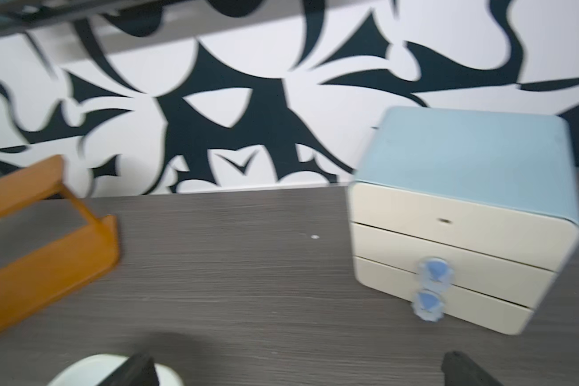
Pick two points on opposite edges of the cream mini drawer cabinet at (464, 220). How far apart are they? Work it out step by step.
Physical span: about 21.0 cm
Edges: (459, 318), (471, 111)
Span in the image = sqrt((471 - 459)^2 + (318 - 111)^2) = 207 px
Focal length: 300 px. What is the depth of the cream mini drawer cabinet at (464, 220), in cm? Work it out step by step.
Depth = focal length * physical span / span in the image = 300 * 21.0 / 207 = 30.4 cm
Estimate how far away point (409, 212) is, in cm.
27.3
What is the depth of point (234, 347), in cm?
35.5
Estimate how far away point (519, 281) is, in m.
0.260
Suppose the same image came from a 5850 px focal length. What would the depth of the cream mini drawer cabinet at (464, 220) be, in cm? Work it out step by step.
Depth = focal length * physical span / span in the image = 5850 * 21.0 / 207 = 593.5 cm
